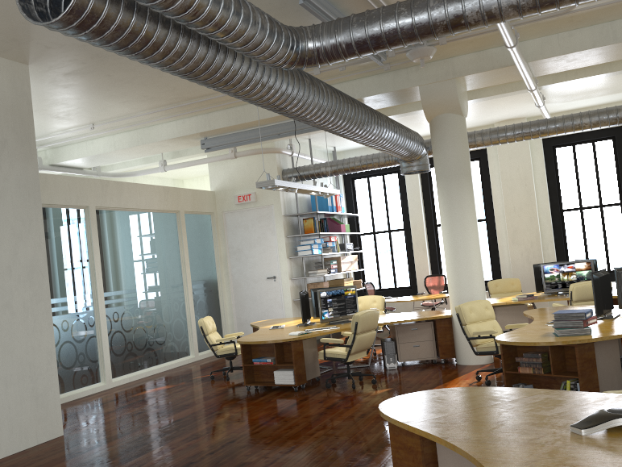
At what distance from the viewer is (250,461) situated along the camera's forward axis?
641 centimetres

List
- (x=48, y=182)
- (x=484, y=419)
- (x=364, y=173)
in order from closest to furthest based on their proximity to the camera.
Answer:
(x=484, y=419) < (x=48, y=182) < (x=364, y=173)

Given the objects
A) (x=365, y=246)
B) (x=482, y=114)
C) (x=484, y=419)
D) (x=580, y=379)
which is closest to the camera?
(x=484, y=419)

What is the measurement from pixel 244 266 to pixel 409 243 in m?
4.69

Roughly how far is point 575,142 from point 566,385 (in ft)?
35.1

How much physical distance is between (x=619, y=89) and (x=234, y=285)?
27.9 ft

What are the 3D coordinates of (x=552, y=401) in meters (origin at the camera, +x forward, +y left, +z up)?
(4.64, -1.45, -1.03)

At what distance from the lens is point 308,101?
7671 mm

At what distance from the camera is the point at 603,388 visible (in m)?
7.72

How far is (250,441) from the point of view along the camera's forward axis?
23.5 feet

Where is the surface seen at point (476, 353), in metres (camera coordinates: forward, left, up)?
(9.33, -2.03, -1.50)

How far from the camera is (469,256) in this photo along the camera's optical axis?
431 inches

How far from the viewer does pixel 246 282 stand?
1545cm

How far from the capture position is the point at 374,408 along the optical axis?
8.34 meters

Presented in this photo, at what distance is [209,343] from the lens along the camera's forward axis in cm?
1127

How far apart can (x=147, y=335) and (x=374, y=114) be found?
19.1ft

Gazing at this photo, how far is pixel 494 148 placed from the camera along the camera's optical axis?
17.3 m

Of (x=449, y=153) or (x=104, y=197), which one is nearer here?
(x=449, y=153)

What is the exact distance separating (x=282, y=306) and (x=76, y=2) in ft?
37.6

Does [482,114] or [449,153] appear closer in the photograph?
[449,153]

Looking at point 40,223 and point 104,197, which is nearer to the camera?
point 40,223

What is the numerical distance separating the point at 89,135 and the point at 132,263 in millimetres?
2423

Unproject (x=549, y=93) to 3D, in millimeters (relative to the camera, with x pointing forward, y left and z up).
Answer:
(14470, -4429, 2629)
